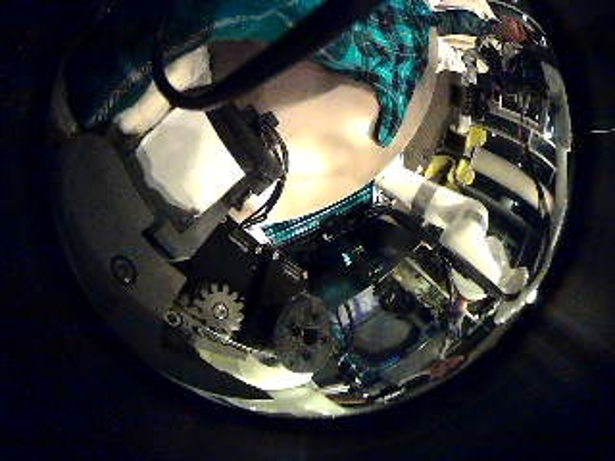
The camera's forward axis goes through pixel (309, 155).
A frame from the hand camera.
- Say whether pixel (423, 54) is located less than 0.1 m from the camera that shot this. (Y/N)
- N
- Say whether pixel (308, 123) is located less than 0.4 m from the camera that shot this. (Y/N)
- Y
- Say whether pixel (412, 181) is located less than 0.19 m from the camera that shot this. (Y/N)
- N
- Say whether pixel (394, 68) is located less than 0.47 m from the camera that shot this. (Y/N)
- Y
